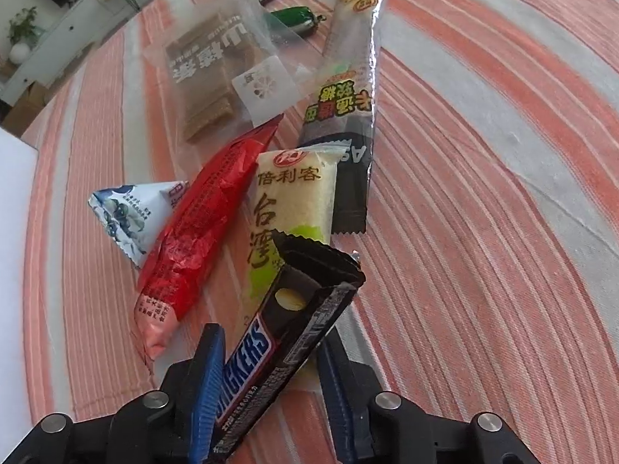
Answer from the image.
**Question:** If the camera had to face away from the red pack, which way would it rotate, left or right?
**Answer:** Right.

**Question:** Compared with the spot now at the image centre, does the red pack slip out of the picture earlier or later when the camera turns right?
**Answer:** Earlier.

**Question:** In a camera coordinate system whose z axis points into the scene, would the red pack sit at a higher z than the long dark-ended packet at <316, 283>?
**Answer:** Yes.

